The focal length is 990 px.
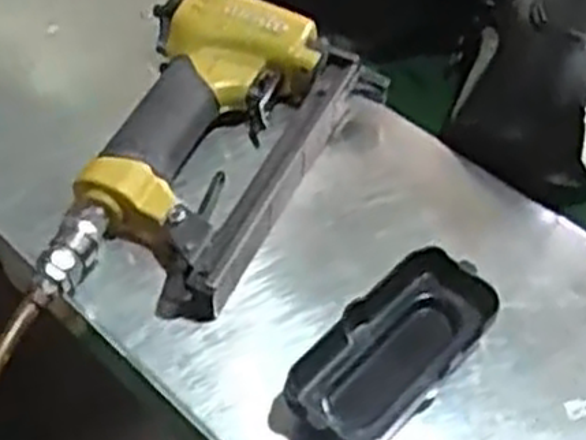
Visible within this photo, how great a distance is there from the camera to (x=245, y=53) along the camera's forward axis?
0.580m

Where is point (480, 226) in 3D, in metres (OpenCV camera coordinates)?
(0.102, 0.003, 0.551)

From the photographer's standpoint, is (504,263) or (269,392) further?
(504,263)

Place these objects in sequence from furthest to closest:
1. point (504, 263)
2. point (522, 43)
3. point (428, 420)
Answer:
point (522, 43), point (504, 263), point (428, 420)

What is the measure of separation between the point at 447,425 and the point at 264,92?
0.733ft

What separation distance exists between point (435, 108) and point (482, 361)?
0.783ft

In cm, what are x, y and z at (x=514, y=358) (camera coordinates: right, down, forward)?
(10.6, 6.6, 49.0)

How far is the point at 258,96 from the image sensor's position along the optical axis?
57.5 centimetres

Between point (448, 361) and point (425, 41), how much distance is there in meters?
0.266

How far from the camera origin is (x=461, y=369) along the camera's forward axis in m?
0.483

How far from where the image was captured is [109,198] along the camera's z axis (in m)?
0.520

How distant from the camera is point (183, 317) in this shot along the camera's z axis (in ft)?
1.649

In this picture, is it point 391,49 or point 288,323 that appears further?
point 391,49

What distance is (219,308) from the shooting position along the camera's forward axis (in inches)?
19.93

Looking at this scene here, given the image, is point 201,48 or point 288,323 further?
point 201,48

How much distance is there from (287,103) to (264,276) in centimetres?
13.1

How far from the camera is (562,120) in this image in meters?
0.549

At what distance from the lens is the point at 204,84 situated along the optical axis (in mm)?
578

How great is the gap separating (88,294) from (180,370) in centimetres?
7.1

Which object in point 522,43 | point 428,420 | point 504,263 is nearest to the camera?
point 428,420

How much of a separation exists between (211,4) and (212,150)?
88 mm

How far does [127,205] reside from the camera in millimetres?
520

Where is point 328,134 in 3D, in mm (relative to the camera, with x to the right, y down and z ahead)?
(21, -50, 581)
